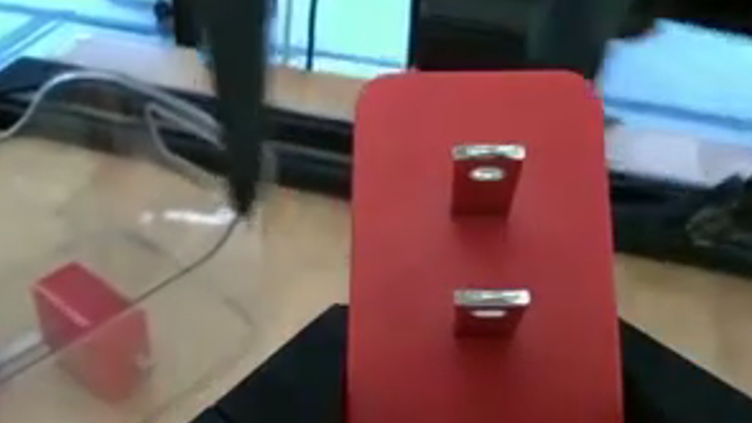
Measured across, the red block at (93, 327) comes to 4 cm.
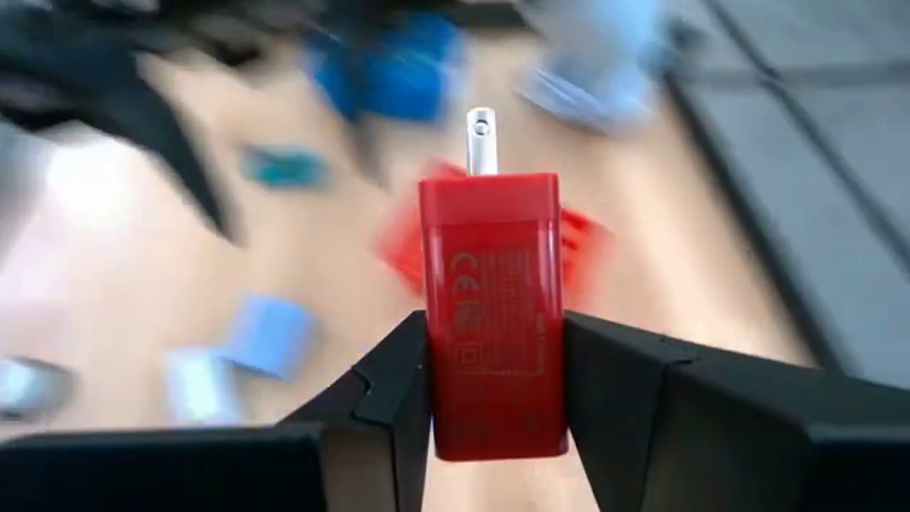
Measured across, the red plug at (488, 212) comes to 3 cm.
